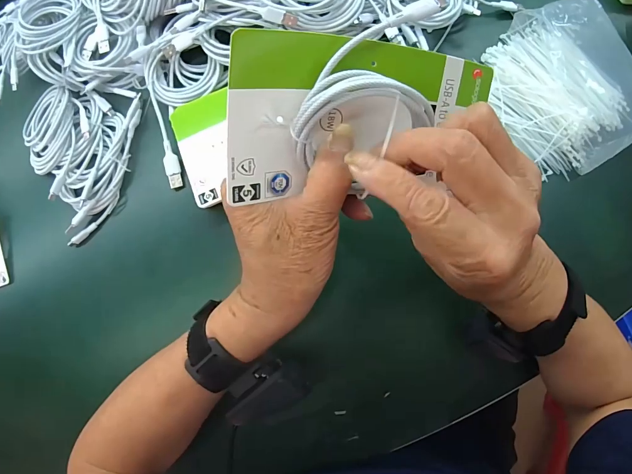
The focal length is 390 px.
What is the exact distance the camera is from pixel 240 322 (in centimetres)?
24.5

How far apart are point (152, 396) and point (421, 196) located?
232 mm

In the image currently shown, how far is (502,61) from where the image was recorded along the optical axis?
1.099 ft

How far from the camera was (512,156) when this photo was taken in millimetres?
175

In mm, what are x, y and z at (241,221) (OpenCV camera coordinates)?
(-44, -9, 229)

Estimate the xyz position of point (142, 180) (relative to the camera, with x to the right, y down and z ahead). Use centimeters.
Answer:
(-17.3, -5.9, 36.2)

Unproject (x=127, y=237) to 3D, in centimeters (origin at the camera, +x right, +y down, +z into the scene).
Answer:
(-18.8, 0.0, 35.6)

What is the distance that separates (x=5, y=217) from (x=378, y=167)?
0.438 metres

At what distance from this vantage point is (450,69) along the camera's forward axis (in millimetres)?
226

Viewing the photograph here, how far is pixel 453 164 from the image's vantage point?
17.0 cm

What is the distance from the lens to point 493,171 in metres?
0.167

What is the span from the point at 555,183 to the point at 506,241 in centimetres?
22.5

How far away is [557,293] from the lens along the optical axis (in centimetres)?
23.7

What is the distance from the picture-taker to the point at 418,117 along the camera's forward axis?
0.196 metres

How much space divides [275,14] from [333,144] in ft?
0.580

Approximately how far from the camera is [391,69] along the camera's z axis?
8.48 inches

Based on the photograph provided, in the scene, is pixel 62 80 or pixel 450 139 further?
pixel 62 80

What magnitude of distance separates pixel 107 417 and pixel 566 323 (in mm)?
362

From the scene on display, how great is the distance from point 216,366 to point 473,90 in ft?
0.846
